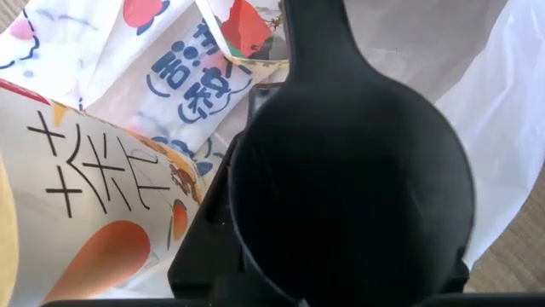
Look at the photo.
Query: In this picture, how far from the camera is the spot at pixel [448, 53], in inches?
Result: 7.0 inches.
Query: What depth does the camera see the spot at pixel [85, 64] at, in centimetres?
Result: 17.8 centimetres.
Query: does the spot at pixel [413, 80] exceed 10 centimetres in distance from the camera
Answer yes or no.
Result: Yes.
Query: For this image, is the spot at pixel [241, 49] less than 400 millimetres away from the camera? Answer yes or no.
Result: Yes.
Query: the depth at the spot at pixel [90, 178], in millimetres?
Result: 74 millimetres.
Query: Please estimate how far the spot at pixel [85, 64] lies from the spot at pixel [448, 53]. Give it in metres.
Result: 0.235 metres.
